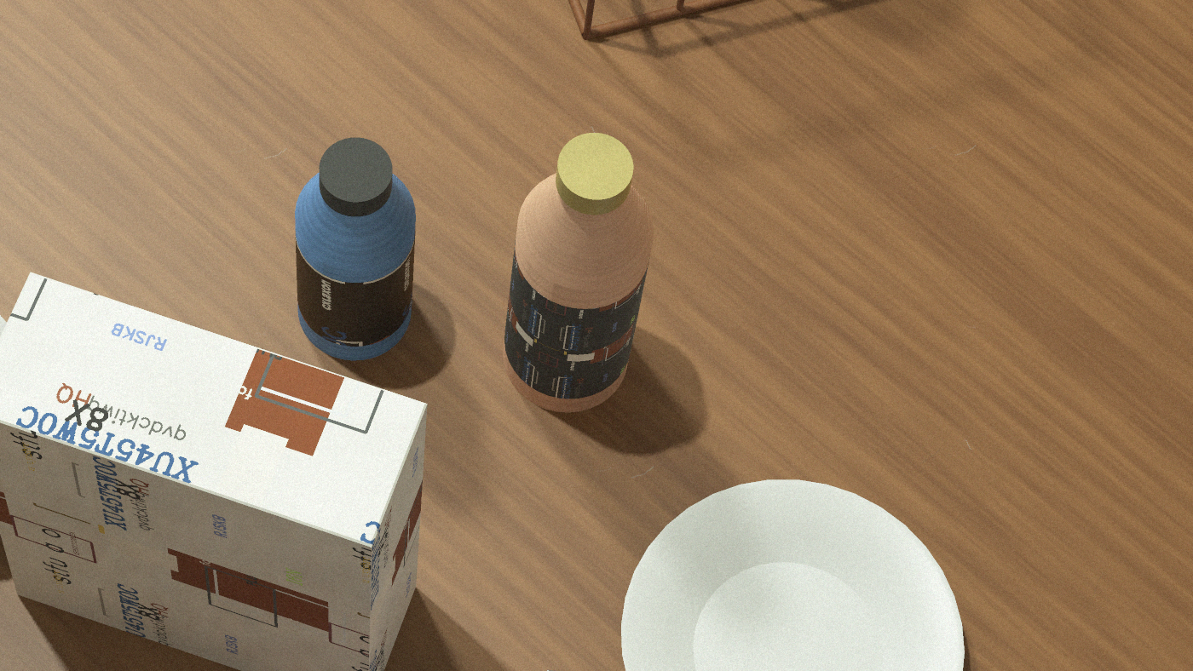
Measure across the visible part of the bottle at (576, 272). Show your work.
Physical size: about 5.5 cm
Edge pixels: (513, 260), (644, 285)
Size in pixels = sqrt((644 - 513)^2 + (285 - 260)^2) = 133 px
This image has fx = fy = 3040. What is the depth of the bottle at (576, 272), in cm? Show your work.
Depth = focal length * physical size / size in pixels = 3040 * 5.5 / 133 = 125.7 cm
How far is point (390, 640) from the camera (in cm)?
127.5
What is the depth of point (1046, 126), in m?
1.43
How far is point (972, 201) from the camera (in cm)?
140.7
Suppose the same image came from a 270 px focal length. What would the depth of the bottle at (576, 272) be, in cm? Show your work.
Depth = focal length * physical size / size in pixels = 270 * 5.5 / 133 = 11.2 cm
